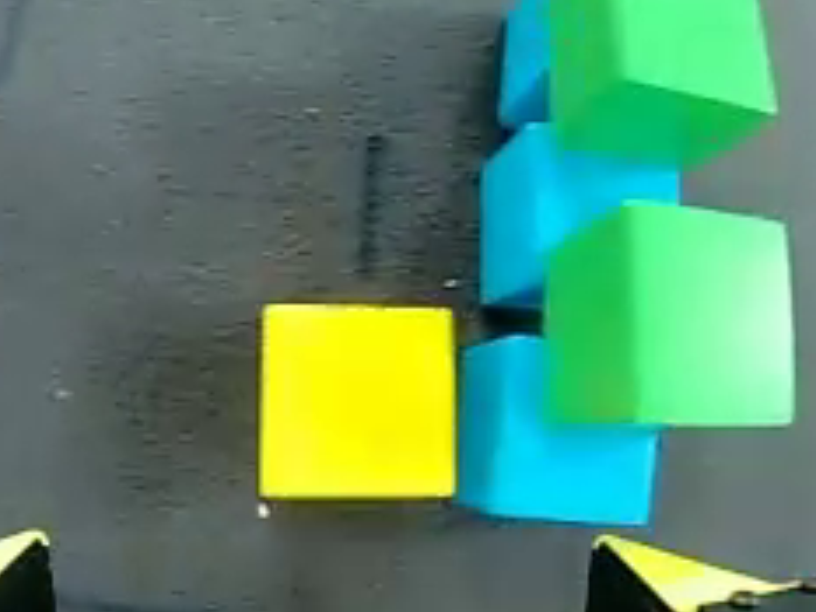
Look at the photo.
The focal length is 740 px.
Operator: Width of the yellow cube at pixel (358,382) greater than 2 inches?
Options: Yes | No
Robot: No
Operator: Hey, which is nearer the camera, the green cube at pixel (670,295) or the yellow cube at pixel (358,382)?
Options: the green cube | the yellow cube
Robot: the green cube
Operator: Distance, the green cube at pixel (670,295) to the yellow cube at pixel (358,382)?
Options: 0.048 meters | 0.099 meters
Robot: 0.048 meters
